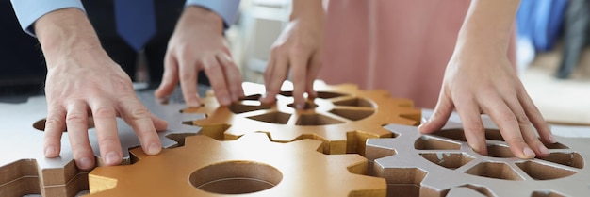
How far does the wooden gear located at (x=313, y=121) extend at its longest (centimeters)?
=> ~33.0 cm
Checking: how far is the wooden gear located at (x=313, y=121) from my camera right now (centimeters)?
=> ~114.1 cm
